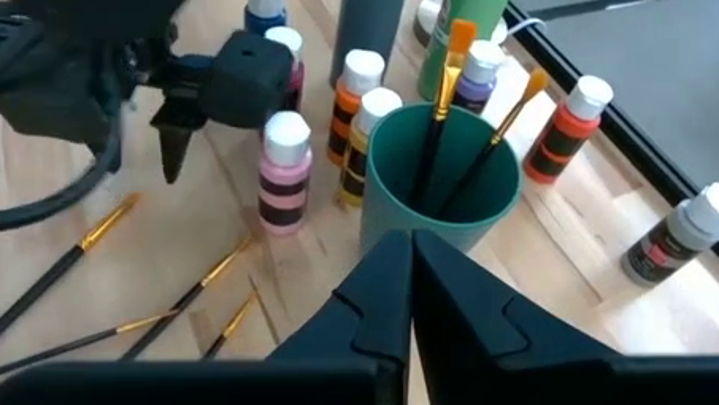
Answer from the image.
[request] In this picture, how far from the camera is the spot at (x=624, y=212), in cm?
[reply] 44.0 centimeters from the camera.
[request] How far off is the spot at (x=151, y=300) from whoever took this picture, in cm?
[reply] Maybe 33.8 centimeters.
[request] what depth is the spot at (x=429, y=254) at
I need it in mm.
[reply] It's about 93 millimeters away.
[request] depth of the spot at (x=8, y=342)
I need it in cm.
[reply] The depth is 31.1 centimeters.
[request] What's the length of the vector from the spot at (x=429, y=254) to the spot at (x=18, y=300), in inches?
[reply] About 12.7 inches, straight-line.
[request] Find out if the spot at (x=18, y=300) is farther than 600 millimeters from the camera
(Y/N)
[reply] N
